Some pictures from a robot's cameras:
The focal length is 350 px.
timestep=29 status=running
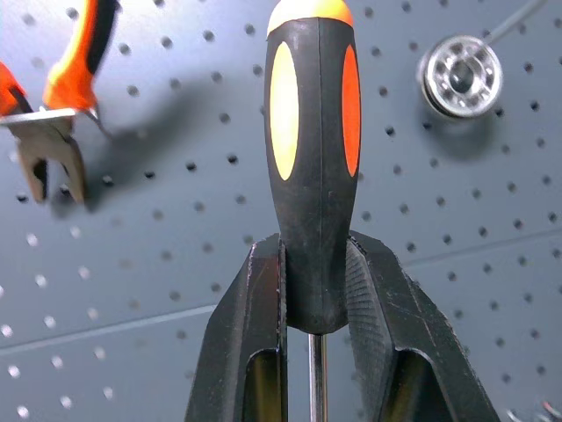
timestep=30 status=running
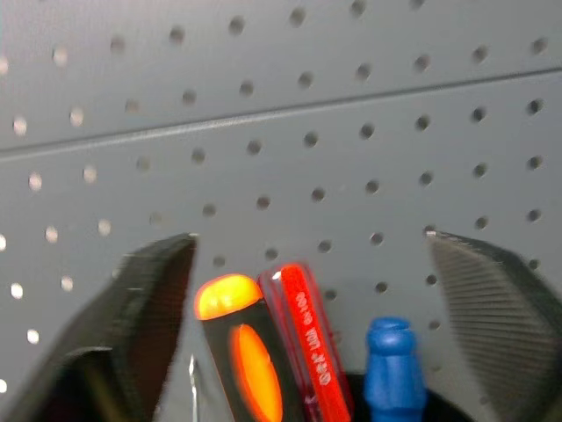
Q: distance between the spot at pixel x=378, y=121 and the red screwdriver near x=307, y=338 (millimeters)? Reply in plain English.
Best guess: 98 mm.
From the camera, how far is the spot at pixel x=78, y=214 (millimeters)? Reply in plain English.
I'd estimate 163 mm.
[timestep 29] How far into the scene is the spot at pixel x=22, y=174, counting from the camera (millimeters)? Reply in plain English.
It's roughly 201 mm from the lens.
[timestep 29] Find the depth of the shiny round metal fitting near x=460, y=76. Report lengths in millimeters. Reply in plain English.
Somewhere near 212 mm.
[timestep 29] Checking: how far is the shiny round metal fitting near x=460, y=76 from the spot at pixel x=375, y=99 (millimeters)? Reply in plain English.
approx 54 mm
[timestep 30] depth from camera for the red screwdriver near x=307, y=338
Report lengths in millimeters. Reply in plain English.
That's 132 mm.
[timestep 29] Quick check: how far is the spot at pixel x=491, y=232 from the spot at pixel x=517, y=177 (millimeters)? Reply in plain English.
Close to 42 mm.
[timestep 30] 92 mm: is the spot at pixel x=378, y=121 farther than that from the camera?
yes
